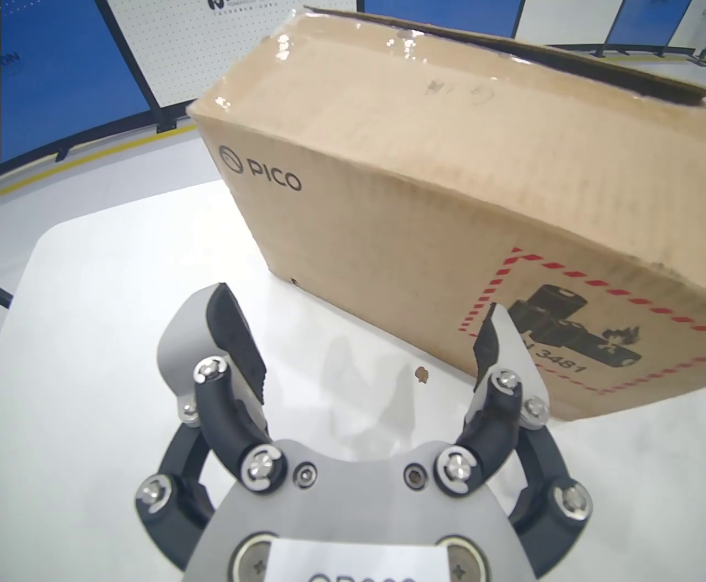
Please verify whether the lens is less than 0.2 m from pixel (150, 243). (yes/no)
no
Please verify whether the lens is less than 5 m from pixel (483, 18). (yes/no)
yes
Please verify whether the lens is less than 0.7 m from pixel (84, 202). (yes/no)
no
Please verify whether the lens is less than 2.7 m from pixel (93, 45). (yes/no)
yes
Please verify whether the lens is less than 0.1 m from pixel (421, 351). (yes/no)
no
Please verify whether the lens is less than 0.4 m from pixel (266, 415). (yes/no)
yes
